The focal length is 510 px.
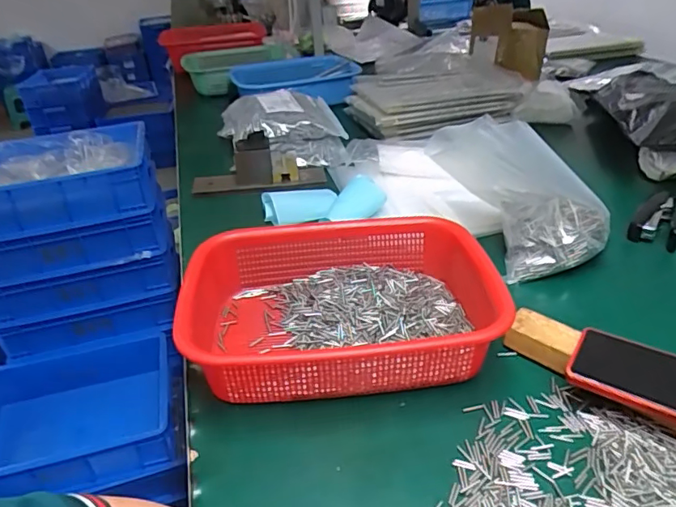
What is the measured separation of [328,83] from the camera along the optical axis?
1144mm

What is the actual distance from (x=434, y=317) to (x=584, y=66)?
104.2 cm

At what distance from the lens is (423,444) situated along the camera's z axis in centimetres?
40.6

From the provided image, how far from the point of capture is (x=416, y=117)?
36.93 inches

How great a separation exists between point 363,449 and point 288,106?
26.47 inches

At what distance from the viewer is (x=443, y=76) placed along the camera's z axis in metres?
1.02

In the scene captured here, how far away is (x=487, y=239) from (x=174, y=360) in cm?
85.0

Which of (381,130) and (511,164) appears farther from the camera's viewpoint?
(381,130)

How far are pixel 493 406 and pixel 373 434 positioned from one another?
10.5cm

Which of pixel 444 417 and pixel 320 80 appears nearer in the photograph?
pixel 444 417

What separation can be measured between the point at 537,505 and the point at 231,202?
23.76 inches

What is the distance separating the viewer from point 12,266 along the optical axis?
102.7 centimetres

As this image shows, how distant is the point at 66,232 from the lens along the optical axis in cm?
101.9

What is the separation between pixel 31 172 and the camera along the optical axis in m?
1.11

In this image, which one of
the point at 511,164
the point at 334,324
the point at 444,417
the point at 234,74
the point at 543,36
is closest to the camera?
the point at 444,417

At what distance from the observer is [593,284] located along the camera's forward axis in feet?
1.96

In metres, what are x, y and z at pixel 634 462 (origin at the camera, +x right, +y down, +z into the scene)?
(0.216, 0.153, 0.378)

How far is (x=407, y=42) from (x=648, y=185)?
34.26 inches

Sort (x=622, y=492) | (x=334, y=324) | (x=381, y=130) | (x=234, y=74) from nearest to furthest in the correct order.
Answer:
(x=622, y=492) → (x=334, y=324) → (x=381, y=130) → (x=234, y=74)

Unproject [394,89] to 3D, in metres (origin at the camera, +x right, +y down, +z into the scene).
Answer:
(0.113, -0.328, 1.024)

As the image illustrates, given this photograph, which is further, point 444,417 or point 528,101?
point 528,101

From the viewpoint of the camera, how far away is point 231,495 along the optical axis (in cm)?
37.7

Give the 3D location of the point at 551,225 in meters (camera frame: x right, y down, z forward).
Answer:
(0.241, -0.031, 0.582)
